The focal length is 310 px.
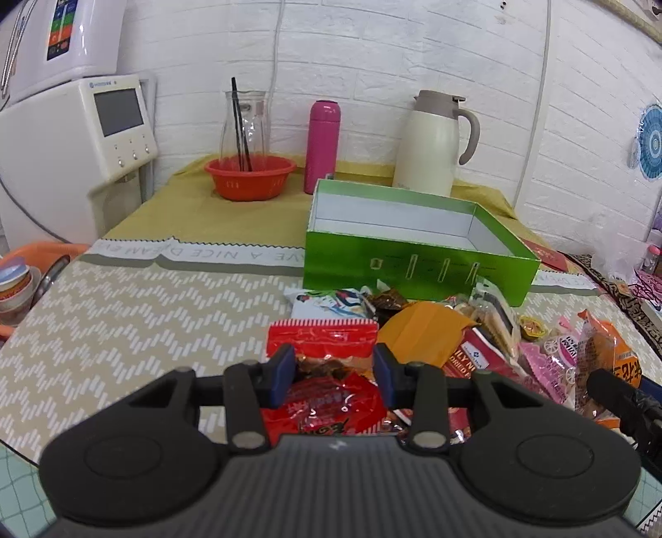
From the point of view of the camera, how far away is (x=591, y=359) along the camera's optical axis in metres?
0.141

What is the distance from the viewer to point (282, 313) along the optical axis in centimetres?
29.8

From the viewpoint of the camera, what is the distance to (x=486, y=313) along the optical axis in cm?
25.7

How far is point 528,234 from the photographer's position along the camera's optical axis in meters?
0.635

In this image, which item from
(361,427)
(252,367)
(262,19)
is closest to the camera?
(252,367)

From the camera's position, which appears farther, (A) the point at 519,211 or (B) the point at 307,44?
(A) the point at 519,211

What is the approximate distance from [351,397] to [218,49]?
739mm

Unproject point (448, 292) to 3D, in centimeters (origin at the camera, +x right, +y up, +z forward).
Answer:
(12.3, -2.0, 33.8)

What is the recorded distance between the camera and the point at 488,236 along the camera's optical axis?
45.2 cm

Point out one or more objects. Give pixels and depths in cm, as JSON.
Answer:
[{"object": "crinkled red foil snack packet", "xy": [331, 397], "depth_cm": 13.3}]

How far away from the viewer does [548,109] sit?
61.4 cm

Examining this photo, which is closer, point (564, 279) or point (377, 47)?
point (564, 279)

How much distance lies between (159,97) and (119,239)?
0.422 metres

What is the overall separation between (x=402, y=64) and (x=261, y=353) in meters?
0.666

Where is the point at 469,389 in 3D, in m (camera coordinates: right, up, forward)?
(0.042, -0.037, 0.090)

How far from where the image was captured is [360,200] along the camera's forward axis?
1.620 ft

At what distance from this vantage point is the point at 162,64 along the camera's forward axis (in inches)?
20.09

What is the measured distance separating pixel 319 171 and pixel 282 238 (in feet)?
0.807
